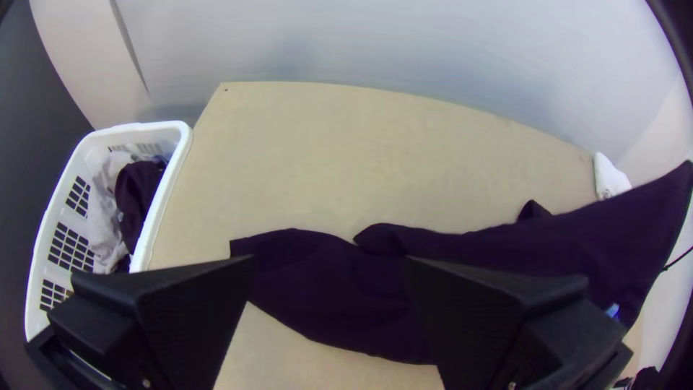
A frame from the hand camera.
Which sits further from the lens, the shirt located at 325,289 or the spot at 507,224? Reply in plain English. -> Between the shirt located at 325,289 and the spot at 507,224, the one that lies farther from the camera is the spot at 507,224.
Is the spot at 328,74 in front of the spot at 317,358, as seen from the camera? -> No
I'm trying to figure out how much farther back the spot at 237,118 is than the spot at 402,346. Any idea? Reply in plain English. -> The front-to-back separation from the spot at 402,346 back to the spot at 237,118 is 157 millimeters.
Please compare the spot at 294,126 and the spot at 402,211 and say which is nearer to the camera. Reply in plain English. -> Of the two, the spot at 294,126 and the spot at 402,211, the one nearest the camera is the spot at 402,211.
